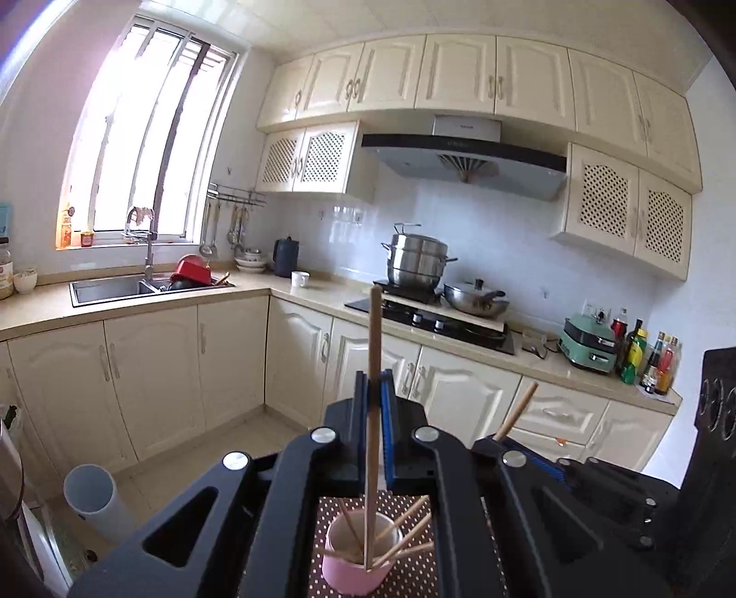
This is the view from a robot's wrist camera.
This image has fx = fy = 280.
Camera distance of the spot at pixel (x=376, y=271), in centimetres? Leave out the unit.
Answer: 175.0
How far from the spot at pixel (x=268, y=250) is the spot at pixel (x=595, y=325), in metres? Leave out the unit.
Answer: 2.056
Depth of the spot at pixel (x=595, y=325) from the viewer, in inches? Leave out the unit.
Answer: 35.1
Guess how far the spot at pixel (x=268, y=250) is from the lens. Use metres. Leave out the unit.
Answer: 1.973
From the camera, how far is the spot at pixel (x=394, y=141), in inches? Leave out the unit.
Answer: 42.1
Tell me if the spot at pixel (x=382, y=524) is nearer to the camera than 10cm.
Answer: No
